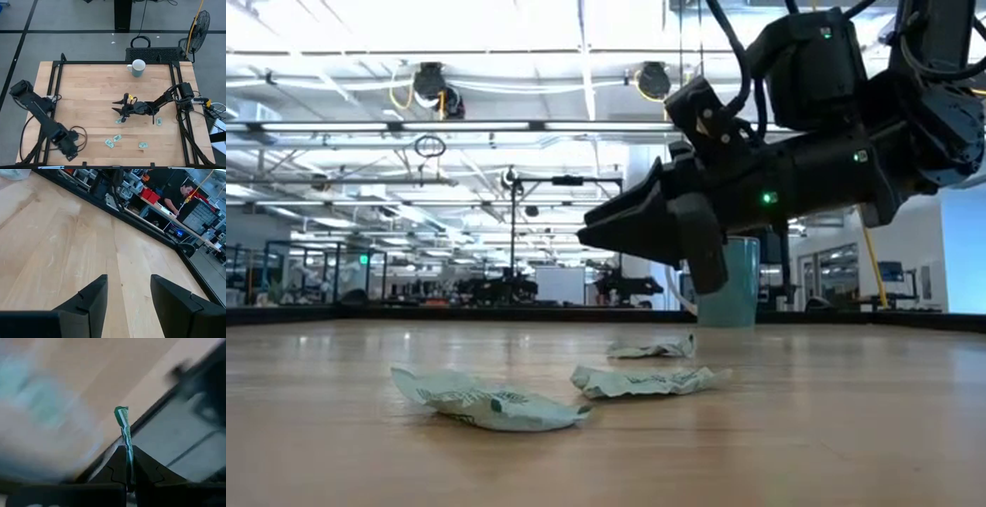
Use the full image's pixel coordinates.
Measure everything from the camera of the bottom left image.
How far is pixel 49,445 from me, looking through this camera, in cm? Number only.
19.9
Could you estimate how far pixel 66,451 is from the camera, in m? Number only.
0.212
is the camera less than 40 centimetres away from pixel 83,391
yes
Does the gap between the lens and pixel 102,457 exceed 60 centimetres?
no
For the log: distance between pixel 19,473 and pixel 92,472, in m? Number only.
0.107
